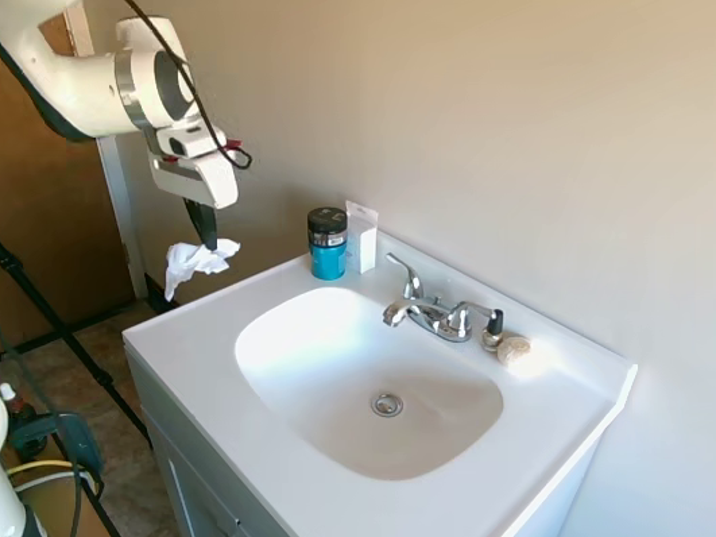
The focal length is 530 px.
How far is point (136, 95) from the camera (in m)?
0.636
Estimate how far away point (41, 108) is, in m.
0.627
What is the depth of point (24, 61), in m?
0.557
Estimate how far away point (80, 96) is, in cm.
63.3
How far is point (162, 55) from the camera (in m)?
0.649
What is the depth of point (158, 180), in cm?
87.4
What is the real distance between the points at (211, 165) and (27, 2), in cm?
30.3
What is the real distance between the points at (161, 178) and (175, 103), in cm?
23.2
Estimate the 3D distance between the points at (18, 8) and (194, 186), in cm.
33.6
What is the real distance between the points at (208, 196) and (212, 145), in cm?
7.3
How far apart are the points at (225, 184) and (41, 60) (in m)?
0.258
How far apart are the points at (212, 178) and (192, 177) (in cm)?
5.8
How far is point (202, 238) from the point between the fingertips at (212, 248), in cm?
2.7
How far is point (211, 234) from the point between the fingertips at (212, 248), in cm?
3.3
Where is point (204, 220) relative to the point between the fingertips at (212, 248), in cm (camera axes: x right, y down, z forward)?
0.0, -4.1, -4.6
